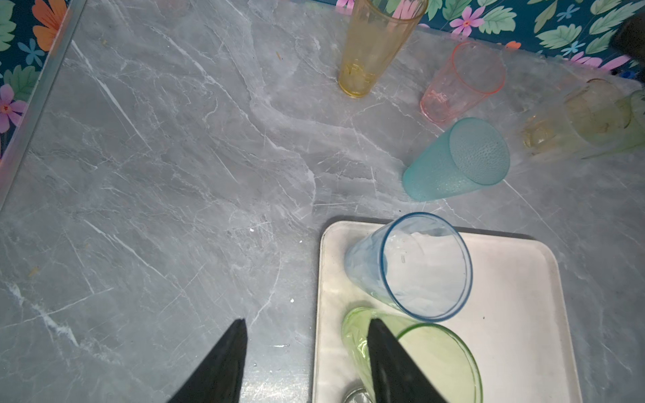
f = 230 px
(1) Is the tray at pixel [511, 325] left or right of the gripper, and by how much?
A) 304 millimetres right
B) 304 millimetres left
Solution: A
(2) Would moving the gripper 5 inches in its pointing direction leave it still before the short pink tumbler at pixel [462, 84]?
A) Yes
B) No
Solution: A
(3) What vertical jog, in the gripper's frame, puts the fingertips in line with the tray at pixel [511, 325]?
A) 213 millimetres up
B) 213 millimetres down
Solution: B
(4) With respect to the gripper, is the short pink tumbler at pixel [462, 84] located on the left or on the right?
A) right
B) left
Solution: A
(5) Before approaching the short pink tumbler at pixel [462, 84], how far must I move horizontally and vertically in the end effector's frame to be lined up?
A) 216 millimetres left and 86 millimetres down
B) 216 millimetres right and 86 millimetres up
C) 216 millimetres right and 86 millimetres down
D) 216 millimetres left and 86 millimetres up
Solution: B
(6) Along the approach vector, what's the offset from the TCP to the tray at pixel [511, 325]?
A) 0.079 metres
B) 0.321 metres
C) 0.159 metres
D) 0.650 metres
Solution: C
